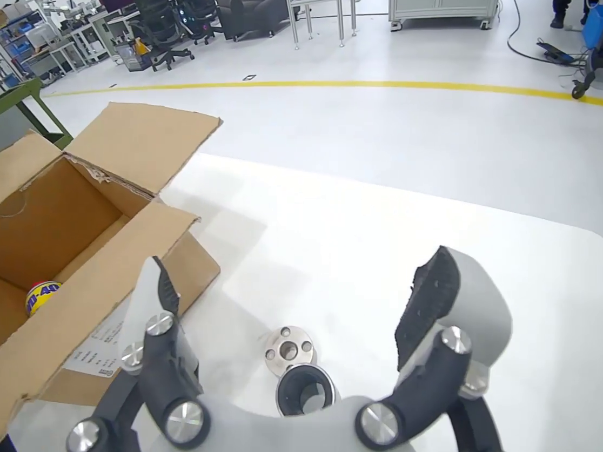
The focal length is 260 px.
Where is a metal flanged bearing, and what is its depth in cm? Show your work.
Location: (289, 345)
Edge pixels: (264, 359), (310, 340)
Size in pixels = √((310 - 264)² + (359 - 340)²) = 50 px
Actual size ≈ 5.8 cm
Distance = focal length × actual size / size in pixels = 260 × 5.8 / 50 = 30.2 cm
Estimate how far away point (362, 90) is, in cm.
188.0
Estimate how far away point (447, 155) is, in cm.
127.6
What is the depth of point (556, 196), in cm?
99.7
